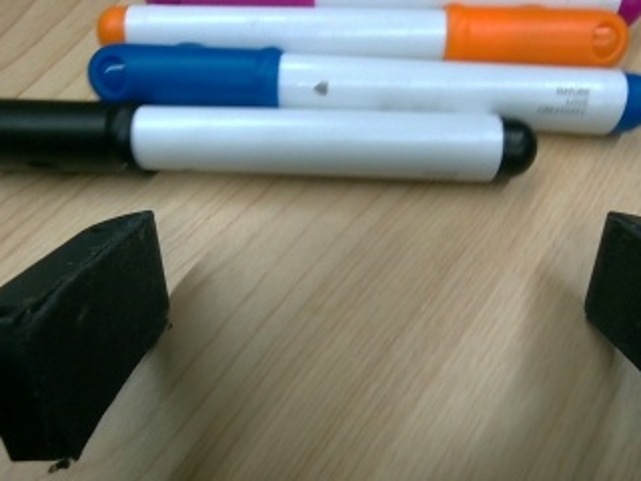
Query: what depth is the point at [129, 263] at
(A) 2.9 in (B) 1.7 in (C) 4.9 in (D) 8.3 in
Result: A
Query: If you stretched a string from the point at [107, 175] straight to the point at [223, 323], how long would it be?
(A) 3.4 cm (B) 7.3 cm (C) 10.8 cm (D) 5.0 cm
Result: D
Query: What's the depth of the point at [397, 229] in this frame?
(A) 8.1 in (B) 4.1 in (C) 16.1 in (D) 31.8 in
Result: B
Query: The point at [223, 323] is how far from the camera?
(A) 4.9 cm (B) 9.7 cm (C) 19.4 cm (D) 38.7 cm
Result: B
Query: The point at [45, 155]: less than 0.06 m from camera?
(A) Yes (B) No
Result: B
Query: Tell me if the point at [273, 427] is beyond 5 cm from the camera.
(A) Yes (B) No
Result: A
